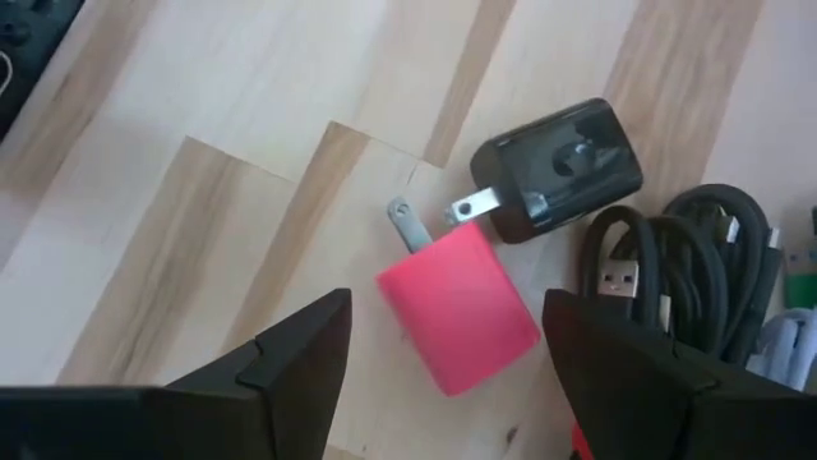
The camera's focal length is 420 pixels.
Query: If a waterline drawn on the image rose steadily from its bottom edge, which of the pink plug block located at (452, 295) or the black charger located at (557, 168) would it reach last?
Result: The black charger
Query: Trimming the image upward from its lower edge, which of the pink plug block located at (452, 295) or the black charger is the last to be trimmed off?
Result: The black charger
